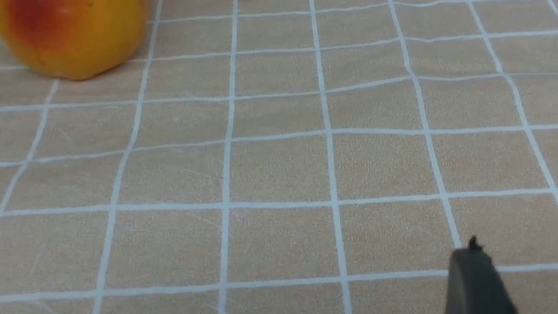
Input: What is the distance between the camera and the spot at pixel column 106, row 26 (centimetres)? A rough figure will do. Tell me briefly.
Output: 33 centimeters, roughly.
Input: What's the depth of the spot at pixel column 33, row 167 in this frame (centimetres)? A rough figure will do. Tell me briefly.
Output: I'd say 32 centimeters.
Input: Could you work out the distance between the spot at pixel column 33, row 167 and the spot at pixel column 164, row 178 (centimetres)? A rough figure will do. Tell me briefly.
Output: Around 7 centimeters.
Input: is the spot at pixel column 189, row 115 closer than 80 centimeters to the camera
Output: yep
Input: What's the z-distance of the spot at pixel column 31, row 70 from the camera (centimetres)? A rough figure will do. Tell me briefly.
Output: It's roughly 37 centimeters from the lens.
Input: Report the point-to-point distance between the spot at pixel column 231, row 149 and the spot at pixel column 165, row 310. Give it in centimetres. A rough figure will do. Tell me briefly.
Output: Best guess: 9 centimeters.
Input: hey which is further back, the spot at pixel column 231, row 149 or the spot at pixel column 165, row 310
Tell me briefly.
Output: It would be the spot at pixel column 231, row 149.
Input: Distance between the spot at pixel column 106, row 26 and the spot at pixel column 189, row 115 please
Give it in centimetres. A rough figure will do. Tell me briefly.
Output: Straight line: 6 centimeters.
